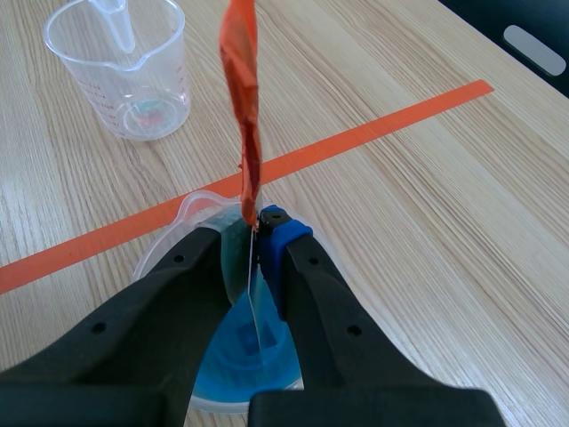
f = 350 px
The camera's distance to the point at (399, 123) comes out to 32.8 cm.
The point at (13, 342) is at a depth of 21.7 cm.
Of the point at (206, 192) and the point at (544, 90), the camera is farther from the point at (544, 90).
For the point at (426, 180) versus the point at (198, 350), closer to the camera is the point at (198, 350).
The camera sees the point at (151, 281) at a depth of 7.8 cm.
